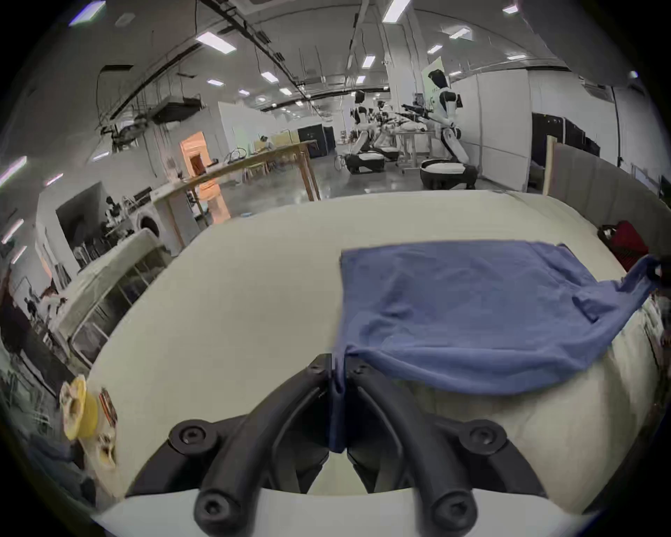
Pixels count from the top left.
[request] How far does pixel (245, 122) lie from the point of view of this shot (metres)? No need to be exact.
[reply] I'd say 5.83 metres.
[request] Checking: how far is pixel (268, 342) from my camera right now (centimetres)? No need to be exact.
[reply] Around 30 centimetres.
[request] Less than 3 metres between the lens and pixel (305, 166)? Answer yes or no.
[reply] Yes
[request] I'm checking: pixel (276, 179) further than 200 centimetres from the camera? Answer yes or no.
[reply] Yes
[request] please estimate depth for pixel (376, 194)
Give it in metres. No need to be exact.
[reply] About 0.83 metres from the camera.
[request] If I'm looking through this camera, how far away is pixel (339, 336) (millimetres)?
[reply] 287 millimetres or so.
